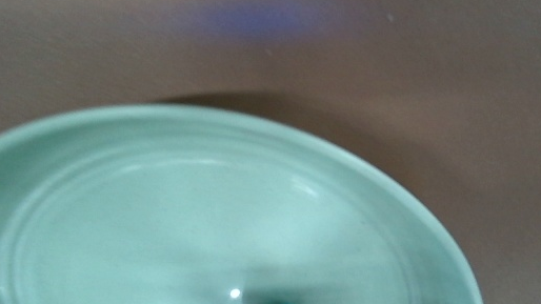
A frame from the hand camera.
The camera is 117 millimetres above the table.
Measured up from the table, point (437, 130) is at 0 millimetres.
